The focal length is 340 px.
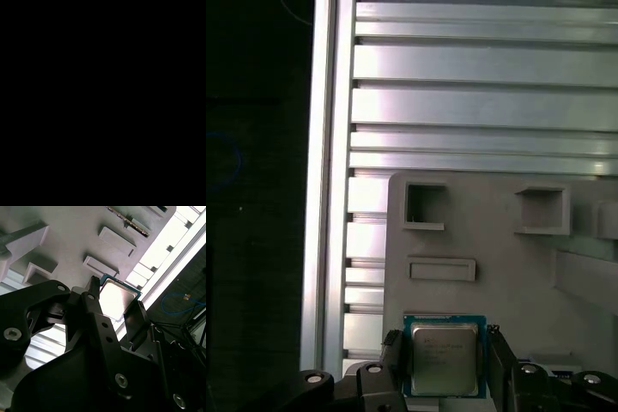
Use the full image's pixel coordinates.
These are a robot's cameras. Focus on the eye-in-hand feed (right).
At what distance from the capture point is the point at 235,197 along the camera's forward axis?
118.0 cm

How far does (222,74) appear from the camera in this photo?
1.205 metres

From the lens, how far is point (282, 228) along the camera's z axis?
1164 millimetres

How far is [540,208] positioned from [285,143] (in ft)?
3.512

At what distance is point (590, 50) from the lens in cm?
29.9

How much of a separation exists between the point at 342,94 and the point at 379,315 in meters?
0.197

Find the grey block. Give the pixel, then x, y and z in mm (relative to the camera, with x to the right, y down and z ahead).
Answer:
[510, 283], at (84, 66, 285)

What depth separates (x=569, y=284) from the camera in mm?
251

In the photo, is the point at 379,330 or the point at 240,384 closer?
the point at 379,330

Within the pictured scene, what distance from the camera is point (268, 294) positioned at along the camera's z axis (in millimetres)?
1153

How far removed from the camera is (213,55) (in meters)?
1.211

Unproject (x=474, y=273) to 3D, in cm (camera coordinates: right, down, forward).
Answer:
(5.4, 5.8, 28.6)

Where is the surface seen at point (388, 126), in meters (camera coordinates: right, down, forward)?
(-0.021, -0.071, 0.305)

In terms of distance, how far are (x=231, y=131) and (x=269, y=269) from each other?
49.6 cm

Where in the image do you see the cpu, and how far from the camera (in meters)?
(444, 354), 0.148 meters

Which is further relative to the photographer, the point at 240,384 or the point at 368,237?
the point at 240,384

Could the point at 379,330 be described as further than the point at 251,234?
No

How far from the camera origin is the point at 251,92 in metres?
1.197

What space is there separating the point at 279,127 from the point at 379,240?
102.7 cm
